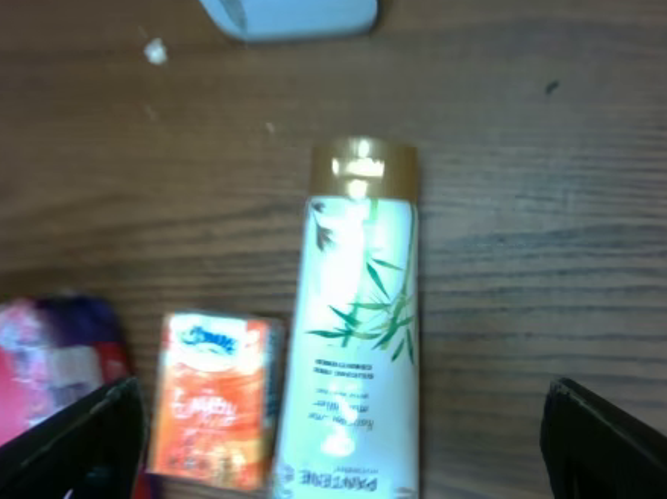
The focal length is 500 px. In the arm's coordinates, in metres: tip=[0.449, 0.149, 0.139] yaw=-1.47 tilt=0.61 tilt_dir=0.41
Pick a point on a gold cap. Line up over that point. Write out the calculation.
Gold cap: at (363, 166)
Spot straight below the gripper: (398, 347)
Offset right in the picture ≈ -0.013 m
Offset up in the picture ≈ 0.076 m
Picture right, in the arm's axes = (cos(yaw), sin(yaw)) = (cos(-1.47), sin(-1.47)) = (0.101, -0.995)
Picture up, in the arm's axes = (-sin(yaw), cos(yaw)) = (0.995, 0.101)
Move = offset right × picture right + offset up × picture up = -0.013 × (0.101, -0.995) + 0.076 × (0.995, 0.101) = (0.074, 0.021) m
Target = tip + move = (0.449, 0.149) + (0.074, 0.021) = (0.523, 0.170) m
Length of the move = √(0.074² + 0.021²) = 0.077 m
Lined up to begin with (within 0.02 m)? 0.077 ≥ 0.02, so no
